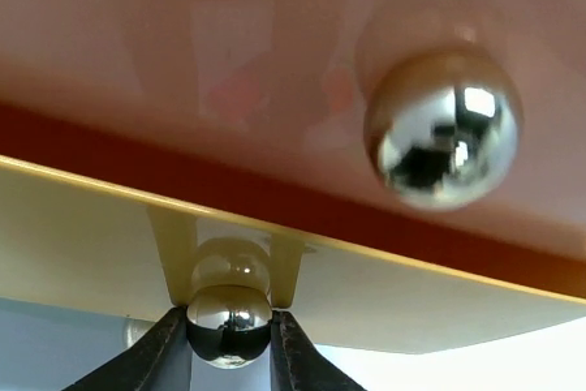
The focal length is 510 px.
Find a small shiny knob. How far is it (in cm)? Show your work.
Position in the image: (443, 115)
Edges: (421, 58), (469, 202)
Apparent span = √((469 − 421)² + (202 − 58)²) = 152 px
Real span ≈ 2.3 cm
Depth = focal length × real span / apparent span = 510 × 2.3 / 152 = 7.7 cm
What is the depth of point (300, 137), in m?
0.09
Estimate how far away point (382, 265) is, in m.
0.12
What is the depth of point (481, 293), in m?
0.14
